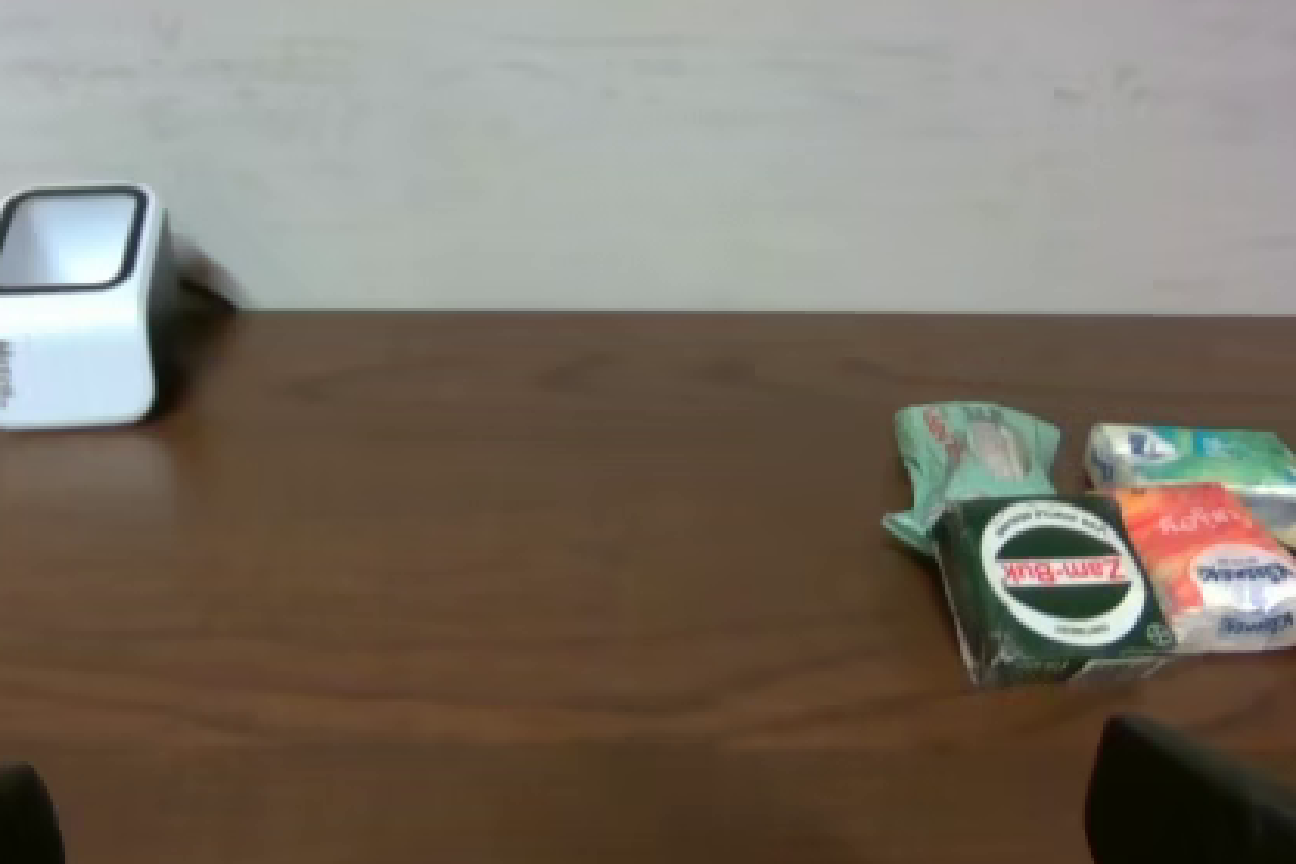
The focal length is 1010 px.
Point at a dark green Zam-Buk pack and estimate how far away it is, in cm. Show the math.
Location: (1058, 610)
Opposite edges: (949, 594), (1145, 581)
Size in pixels = √((1145 − 949)² + (594 − 581)²) = 196 px
True size ≈ 6.4 cm
Depth = focal length × true size ÷ size in pixels = 1010 × 6.4 ÷ 196 = 33.0 cm
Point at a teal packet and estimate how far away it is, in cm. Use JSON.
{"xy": [980, 449], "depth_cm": 41.6}
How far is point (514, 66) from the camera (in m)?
0.540
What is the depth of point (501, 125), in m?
0.555
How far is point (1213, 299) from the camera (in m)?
0.606
